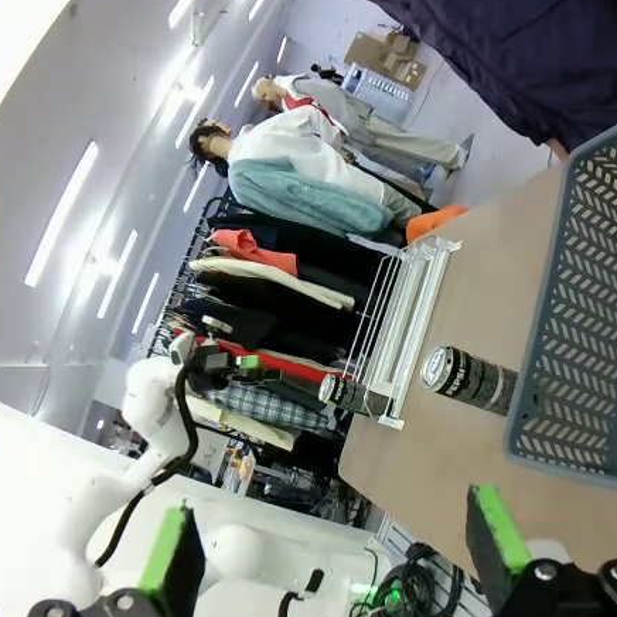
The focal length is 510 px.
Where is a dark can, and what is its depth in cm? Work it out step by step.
Position in the image: (467, 378)
Endpoints: (461, 400), (475, 357)
Size in the image = √((475 - 461)² + (400 - 357)²) = 45 px
True size ≈ 5.1 cm
Distance from the camera = focal length × true size / size in the image = 510 × 5.1 / 45 = 57.8 cm
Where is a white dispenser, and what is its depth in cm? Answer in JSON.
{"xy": [402, 319], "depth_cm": 108.9}
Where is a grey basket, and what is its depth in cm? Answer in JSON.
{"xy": [599, 290], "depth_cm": 43.6}
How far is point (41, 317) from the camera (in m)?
3.321
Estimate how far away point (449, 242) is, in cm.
99.5
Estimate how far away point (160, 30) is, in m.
3.390
